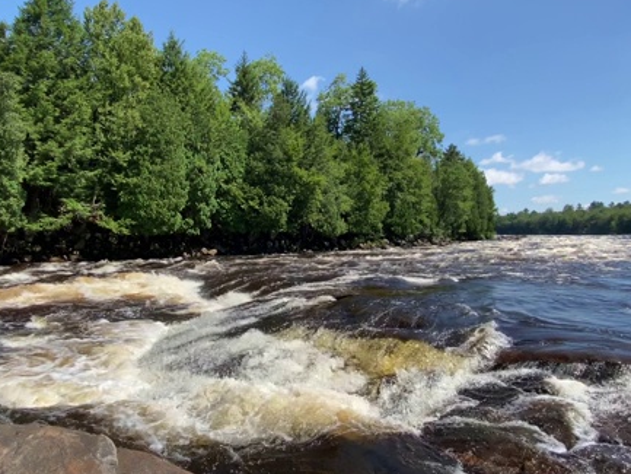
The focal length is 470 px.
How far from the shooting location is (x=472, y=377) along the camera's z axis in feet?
28.3

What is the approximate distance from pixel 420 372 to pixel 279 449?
11.1 feet

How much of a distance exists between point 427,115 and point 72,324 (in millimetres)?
73449

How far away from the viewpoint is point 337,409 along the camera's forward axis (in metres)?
7.60

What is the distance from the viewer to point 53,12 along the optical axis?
34.8m

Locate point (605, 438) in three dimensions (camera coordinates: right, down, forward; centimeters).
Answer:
(375, 261, 644)

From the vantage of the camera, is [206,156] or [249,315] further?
[206,156]

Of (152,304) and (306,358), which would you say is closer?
(306,358)

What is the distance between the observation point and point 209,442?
6.66 metres

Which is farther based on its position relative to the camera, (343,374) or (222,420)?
(343,374)

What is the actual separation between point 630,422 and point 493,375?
214cm

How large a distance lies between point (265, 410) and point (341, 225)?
3718cm

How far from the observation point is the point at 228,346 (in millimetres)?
10679

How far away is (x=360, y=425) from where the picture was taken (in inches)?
282

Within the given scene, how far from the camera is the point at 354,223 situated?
49489 millimetres

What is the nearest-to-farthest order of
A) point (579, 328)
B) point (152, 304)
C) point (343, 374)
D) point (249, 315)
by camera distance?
point (343, 374) → point (579, 328) → point (249, 315) → point (152, 304)

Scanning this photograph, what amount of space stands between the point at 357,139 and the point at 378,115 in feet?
13.4

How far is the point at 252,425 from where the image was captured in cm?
720

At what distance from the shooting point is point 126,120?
33782 millimetres

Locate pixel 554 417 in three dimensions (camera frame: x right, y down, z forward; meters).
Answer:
(3.33, 2.53, 6.91)

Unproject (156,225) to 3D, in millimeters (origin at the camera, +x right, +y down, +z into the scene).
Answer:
(-11381, -843, 32888)

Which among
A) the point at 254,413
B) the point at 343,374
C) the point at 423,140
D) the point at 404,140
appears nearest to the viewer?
the point at 254,413

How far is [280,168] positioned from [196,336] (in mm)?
30213
